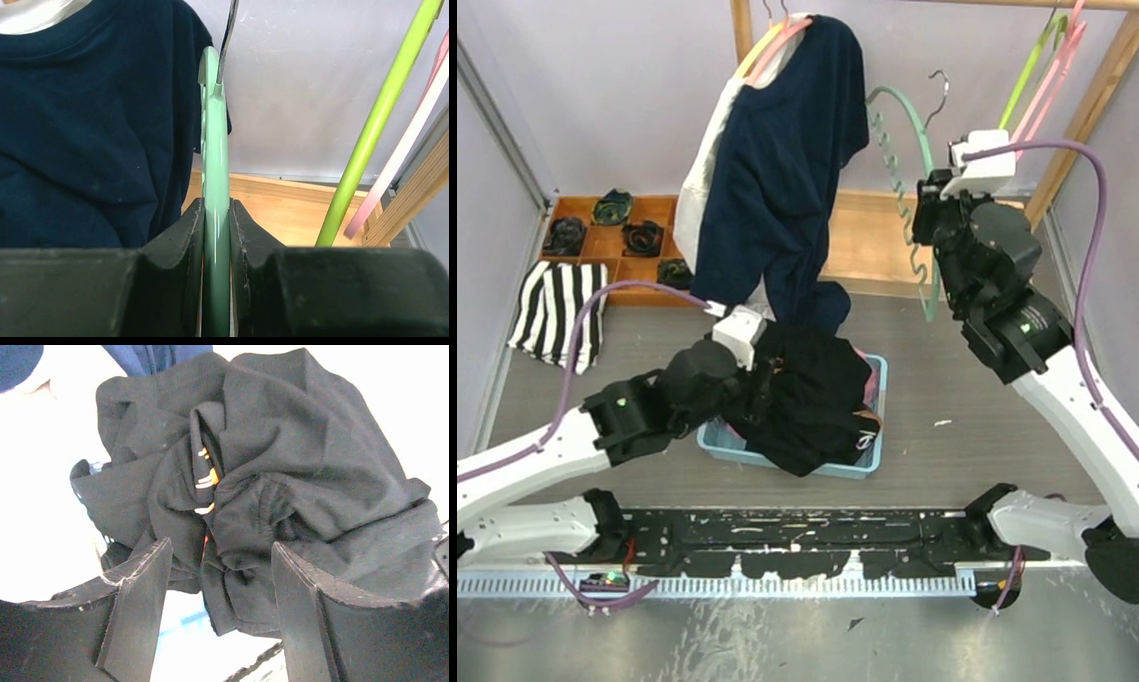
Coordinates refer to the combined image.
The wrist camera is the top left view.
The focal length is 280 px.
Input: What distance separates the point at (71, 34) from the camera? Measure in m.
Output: approximately 0.29 metres
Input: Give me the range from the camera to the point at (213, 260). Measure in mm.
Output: approximately 111 millimetres
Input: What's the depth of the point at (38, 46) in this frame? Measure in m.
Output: approximately 0.27 metres
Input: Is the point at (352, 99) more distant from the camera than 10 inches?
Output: yep
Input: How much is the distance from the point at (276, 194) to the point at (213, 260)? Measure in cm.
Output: approximately 57 centimetres
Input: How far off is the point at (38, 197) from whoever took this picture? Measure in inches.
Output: approximately 12 inches
